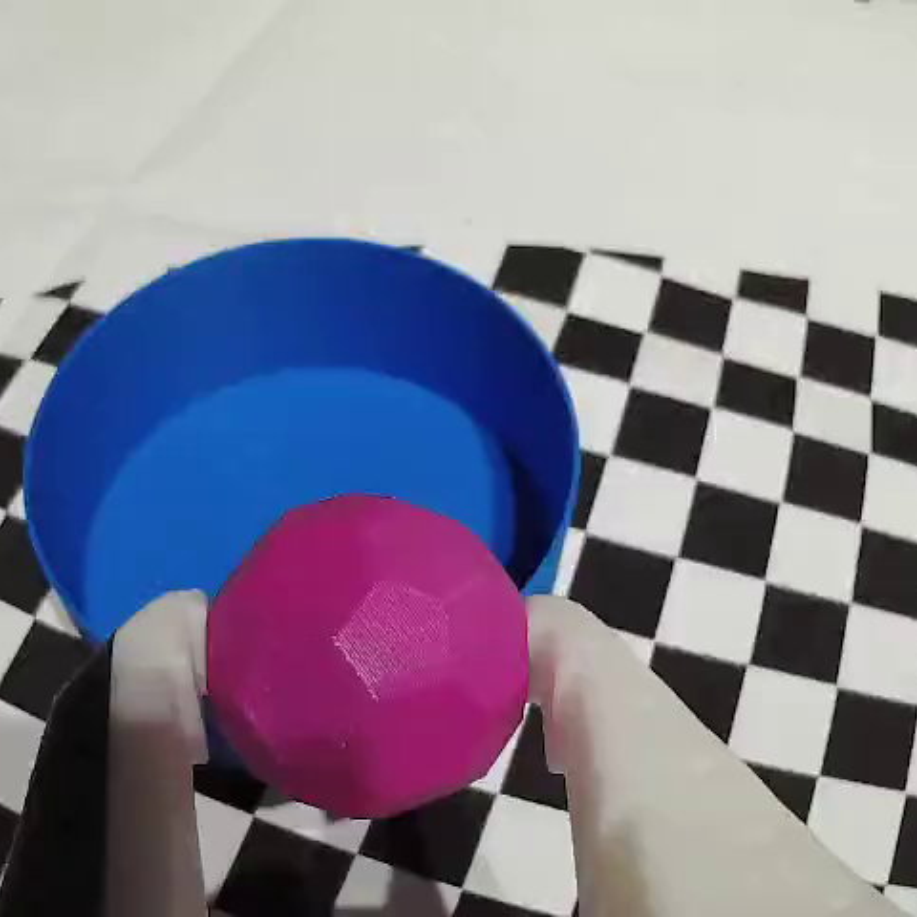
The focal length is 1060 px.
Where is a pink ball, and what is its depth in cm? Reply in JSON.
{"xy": [369, 629], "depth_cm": 11.1}
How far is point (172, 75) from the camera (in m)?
0.318
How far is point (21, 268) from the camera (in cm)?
26.5
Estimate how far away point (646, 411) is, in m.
0.235
